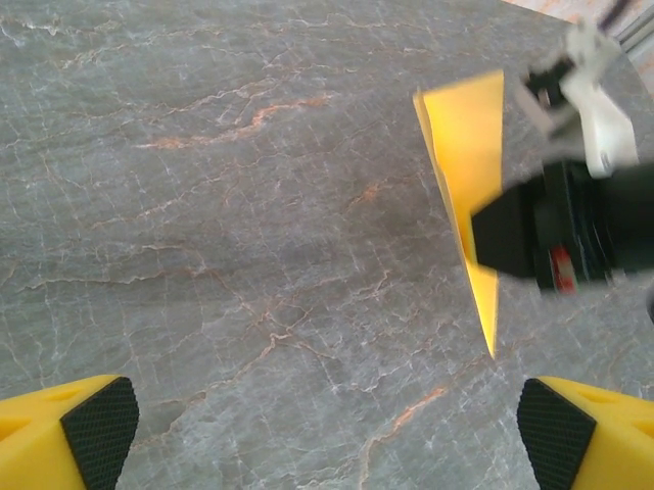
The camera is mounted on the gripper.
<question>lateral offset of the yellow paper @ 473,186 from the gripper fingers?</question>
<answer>9.6 centimetres right</answer>
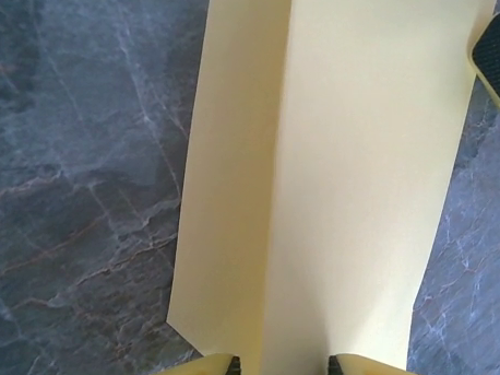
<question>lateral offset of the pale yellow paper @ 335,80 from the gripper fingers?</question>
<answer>1.1 centimetres right</answer>
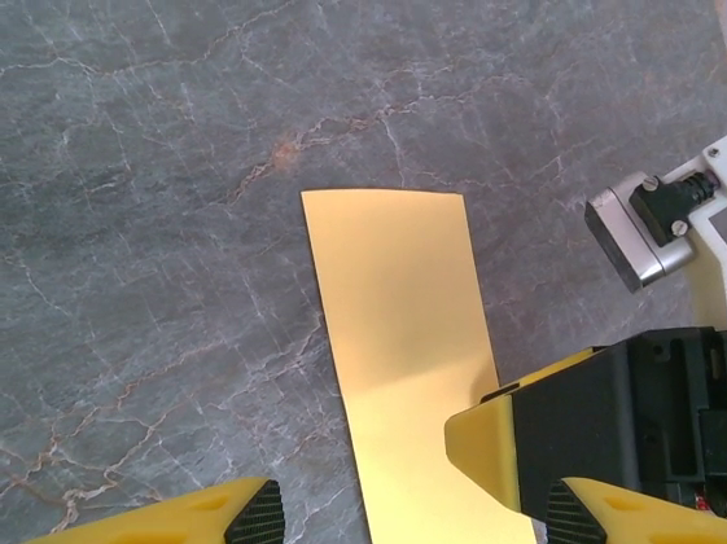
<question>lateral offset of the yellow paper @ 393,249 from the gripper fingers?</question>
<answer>1.1 centimetres left</answer>
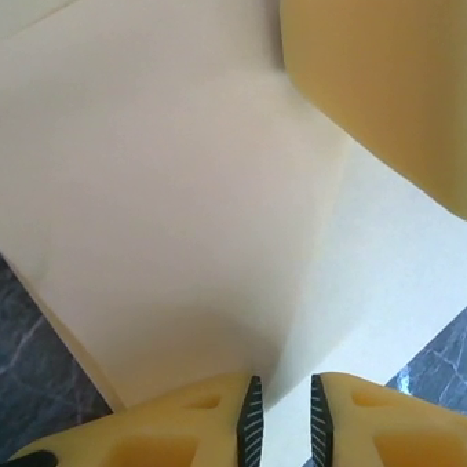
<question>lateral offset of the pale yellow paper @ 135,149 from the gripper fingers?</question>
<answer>2.0 centimetres left</answer>
